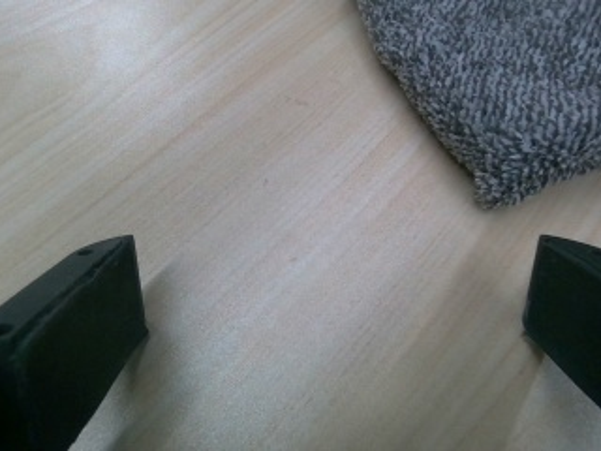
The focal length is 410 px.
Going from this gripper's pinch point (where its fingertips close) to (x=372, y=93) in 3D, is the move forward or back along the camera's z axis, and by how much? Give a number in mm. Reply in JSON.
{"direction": "forward", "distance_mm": 23}

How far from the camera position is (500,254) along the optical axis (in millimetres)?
110

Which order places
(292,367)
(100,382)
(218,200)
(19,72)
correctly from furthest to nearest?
1. (19,72)
2. (218,200)
3. (292,367)
4. (100,382)

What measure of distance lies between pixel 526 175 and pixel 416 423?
0.065 meters

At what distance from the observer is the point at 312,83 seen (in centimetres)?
13.7

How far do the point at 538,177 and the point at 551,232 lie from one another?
21 mm

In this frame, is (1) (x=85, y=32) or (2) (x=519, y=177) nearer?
(2) (x=519, y=177)

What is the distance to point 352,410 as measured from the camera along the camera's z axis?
3.63 inches

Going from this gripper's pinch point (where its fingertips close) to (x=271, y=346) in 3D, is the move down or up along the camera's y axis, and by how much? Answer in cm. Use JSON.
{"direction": "down", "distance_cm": 2.2}

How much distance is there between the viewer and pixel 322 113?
0.131 metres

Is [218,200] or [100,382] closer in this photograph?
[100,382]

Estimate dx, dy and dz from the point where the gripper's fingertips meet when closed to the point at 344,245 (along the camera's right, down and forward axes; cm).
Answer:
(0.4, -0.2, -0.3)

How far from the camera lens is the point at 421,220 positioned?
0.114 m

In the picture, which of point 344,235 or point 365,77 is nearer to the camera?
point 344,235

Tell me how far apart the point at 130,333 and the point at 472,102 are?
9.9cm

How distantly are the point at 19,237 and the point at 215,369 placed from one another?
66mm

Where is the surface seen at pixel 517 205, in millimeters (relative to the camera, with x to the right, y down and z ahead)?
(62, -6, 118)

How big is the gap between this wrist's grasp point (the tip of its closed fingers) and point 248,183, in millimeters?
31

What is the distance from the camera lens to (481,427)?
0.299 feet

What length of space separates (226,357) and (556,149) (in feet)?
0.305

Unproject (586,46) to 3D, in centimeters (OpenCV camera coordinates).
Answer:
(7.7, -4.9, 11.1)

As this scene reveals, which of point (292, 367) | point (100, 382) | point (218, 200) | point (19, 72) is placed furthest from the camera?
point (19, 72)

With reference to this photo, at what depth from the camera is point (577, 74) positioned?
4.24 inches

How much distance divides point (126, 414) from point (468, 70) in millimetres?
122

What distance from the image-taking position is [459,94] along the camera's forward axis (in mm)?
110

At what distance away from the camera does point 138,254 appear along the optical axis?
0.350 feet

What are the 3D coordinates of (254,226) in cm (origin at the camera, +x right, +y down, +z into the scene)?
(-1.3, 0.0, 11.2)
